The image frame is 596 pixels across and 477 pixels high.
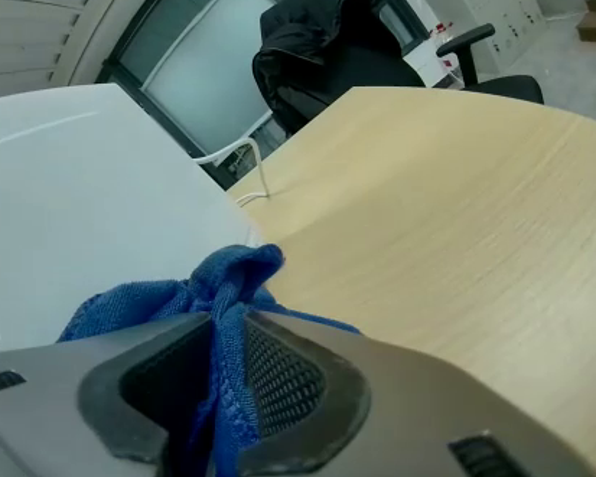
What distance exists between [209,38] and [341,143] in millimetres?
2351

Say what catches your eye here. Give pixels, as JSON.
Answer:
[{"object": "glossy white wall", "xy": [16, 215]}, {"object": "cloth", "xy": [211, 287]}]

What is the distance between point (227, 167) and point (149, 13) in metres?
2.078

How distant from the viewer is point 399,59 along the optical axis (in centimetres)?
72.4

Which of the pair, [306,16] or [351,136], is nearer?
[351,136]

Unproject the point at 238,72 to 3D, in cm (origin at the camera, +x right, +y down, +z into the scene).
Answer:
(-50.5, -169.0, 179.8)

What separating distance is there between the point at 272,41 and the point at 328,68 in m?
0.215

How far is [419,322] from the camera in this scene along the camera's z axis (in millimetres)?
126

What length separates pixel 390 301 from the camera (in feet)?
0.478

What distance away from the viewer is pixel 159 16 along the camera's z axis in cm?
129.5

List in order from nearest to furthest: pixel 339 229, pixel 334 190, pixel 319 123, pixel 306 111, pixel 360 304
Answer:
pixel 360 304
pixel 339 229
pixel 334 190
pixel 319 123
pixel 306 111

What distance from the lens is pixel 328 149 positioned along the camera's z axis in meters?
0.377

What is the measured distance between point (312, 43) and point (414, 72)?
0.465m

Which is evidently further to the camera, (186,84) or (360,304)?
(186,84)

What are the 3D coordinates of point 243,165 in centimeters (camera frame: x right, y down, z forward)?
(-62.6, -87.8, 245.5)

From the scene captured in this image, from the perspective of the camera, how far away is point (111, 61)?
139.3 cm

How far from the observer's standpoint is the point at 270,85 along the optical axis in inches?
23.54

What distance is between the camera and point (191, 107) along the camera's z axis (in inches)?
75.96
